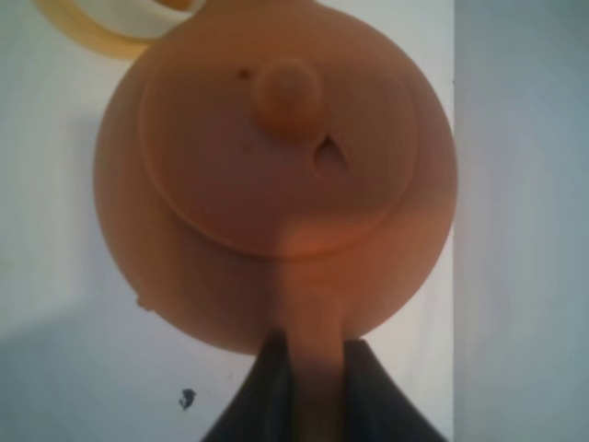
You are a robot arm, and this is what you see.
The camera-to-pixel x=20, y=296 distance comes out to 181 mm.
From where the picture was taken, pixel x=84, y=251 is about 193 mm away.
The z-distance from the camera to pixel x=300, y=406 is 95 mm.
